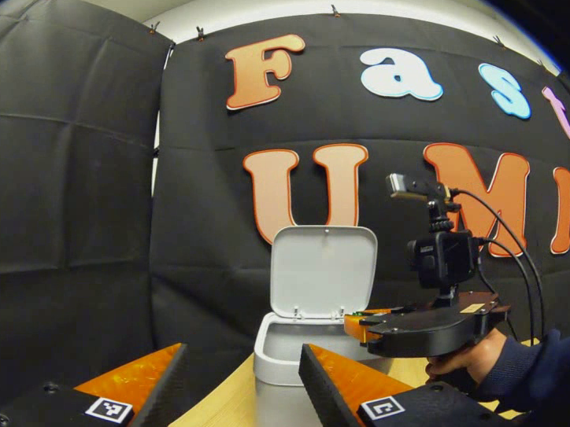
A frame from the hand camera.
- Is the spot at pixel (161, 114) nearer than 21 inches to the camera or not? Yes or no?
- No.
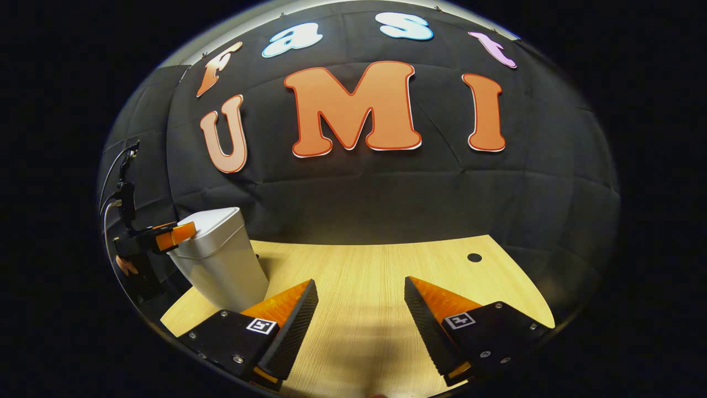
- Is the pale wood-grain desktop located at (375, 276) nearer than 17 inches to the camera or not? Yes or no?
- No.
